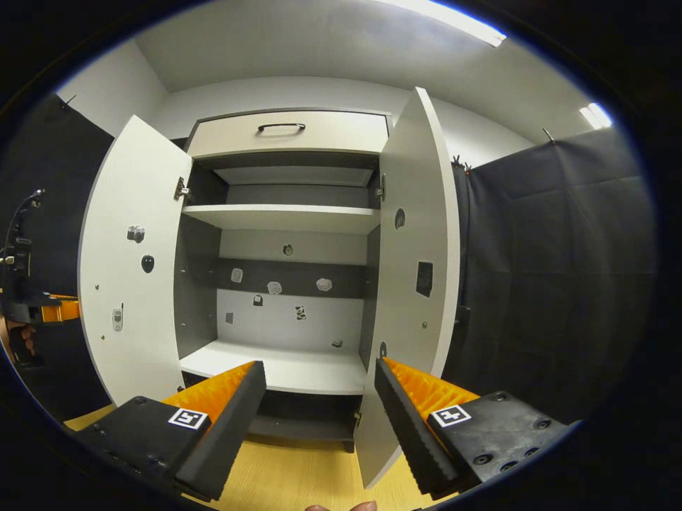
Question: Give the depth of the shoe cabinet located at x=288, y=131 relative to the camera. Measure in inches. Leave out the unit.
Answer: 16.1

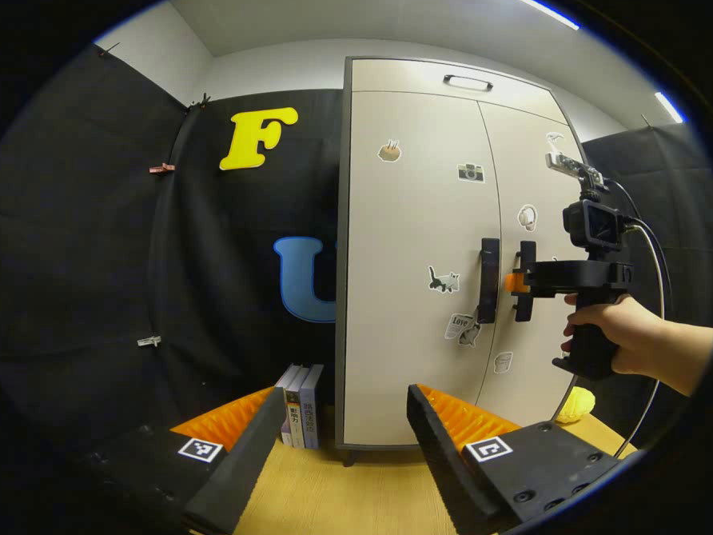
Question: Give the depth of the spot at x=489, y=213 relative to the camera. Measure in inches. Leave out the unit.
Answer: 14.9

